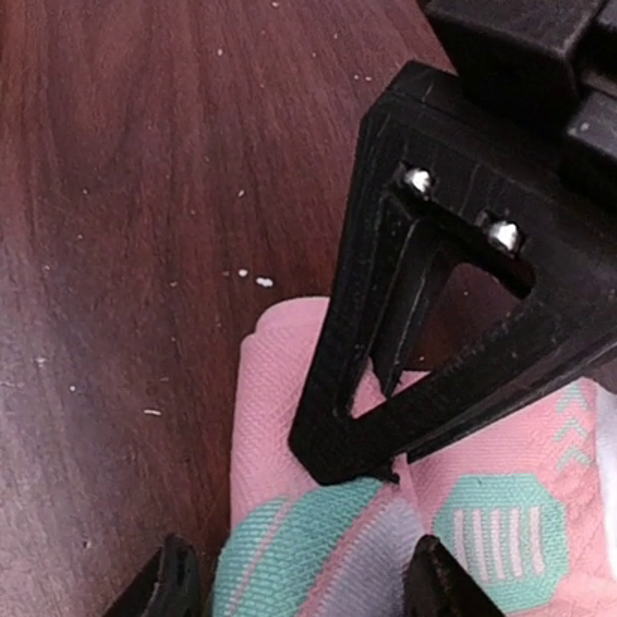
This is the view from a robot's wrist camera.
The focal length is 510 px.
To center the gripper on the pink sock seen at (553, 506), go left or right? Tell me briefly.
Answer:
It's right for the pink sock.
find the forward offset of the pink sock from the fingertips along the tool axis
Tell me briefly.
Answer:
Looks like 3.6 centimetres.
